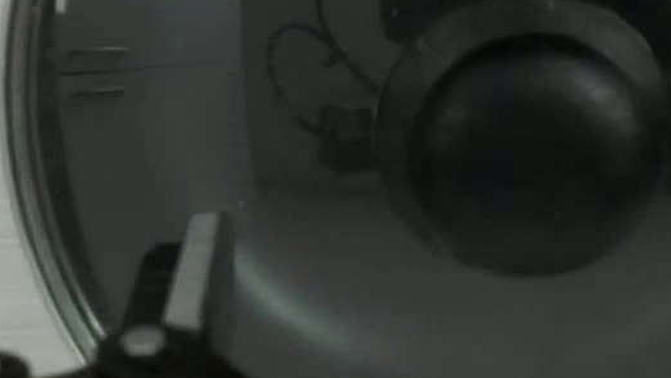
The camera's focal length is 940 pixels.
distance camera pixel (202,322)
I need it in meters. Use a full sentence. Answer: The camera is separated from pixel (202,322) by 0.124 m.
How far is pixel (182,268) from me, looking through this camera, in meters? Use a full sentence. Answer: Looking through the camera, pixel (182,268) is about 0.137 m away.
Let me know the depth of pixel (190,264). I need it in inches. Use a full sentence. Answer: The z-distance from the camera to pixel (190,264) is 5.4 in.
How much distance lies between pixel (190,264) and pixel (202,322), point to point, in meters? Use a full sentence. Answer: The actual distance between pixel (190,264) and pixel (202,322) is close to 0.016 m.
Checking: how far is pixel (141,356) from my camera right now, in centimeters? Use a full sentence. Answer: Pixel (141,356) has a depth from the camera of 11.3 cm.
